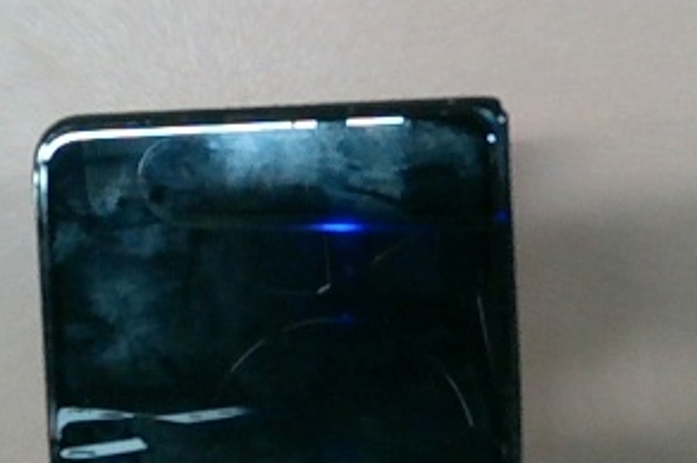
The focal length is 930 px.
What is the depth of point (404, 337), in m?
0.151
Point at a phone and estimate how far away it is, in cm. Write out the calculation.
Location: (282, 304)
Edge pixels: (52, 446), (519, 424)
Apparent size = √((519 - 52)² + (446 - 424)²) = 468 px
True size ≈ 7.7 cm
Depth = focal length · true size / apparent size = 930 · 7.7 / 468 = 15.3 cm
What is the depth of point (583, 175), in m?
0.196
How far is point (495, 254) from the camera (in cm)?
15.1
